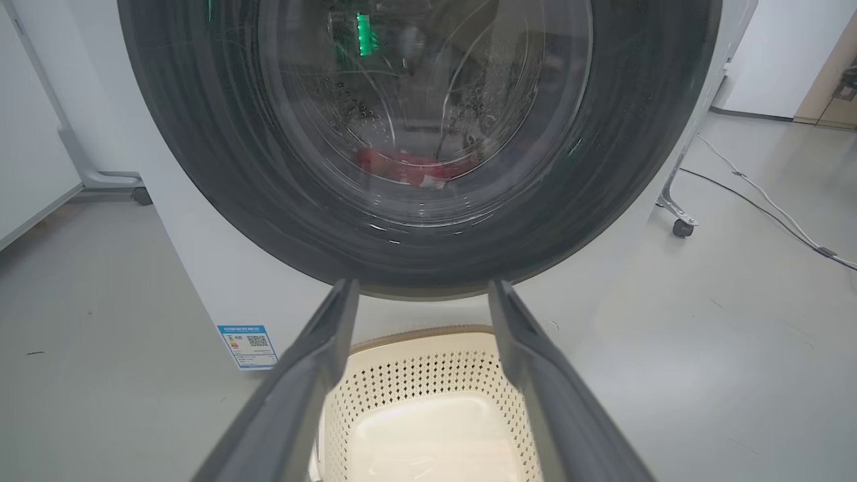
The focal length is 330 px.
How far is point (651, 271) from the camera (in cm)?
81.5
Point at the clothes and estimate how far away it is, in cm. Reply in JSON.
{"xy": [402, 166], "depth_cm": 40.9}
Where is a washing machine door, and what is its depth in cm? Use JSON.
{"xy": [200, 168], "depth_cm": 27.4}
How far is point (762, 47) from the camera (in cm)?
212.6
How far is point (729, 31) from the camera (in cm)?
26.9
